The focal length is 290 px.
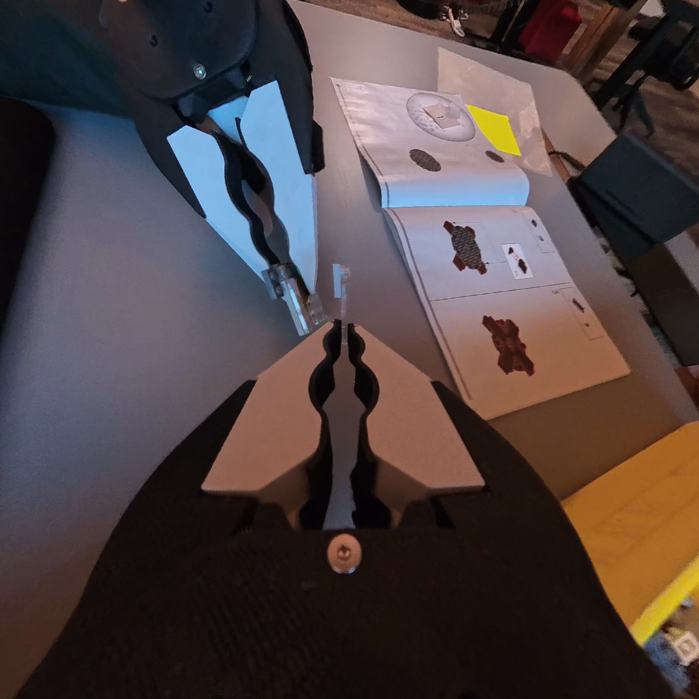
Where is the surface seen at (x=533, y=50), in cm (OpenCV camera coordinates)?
(148.6, -241.1, 236.7)

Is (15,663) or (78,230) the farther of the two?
(78,230)

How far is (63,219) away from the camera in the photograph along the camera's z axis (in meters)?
0.19

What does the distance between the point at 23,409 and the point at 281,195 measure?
0.17 meters

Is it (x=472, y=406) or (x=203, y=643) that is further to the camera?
(x=472, y=406)

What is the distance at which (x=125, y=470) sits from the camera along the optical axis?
0.14 metres

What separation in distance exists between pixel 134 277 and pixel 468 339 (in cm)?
23.5

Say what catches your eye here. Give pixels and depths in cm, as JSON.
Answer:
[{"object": "yellow slip", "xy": [493, 128], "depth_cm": 36.8}, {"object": "open instruction booklet", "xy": [510, 295], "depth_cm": 25.9}]

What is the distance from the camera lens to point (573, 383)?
0.24 metres

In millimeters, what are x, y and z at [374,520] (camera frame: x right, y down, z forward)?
(14, 95, 163)

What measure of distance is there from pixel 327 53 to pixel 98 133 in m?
0.28

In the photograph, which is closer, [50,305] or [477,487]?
[477,487]

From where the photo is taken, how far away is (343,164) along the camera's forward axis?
275 millimetres

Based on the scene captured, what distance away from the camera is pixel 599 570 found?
0.11 m

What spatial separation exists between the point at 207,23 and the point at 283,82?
38 mm

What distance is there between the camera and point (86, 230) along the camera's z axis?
0.19 m

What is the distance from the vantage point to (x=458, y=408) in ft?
0.28

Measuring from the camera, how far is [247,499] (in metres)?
0.06
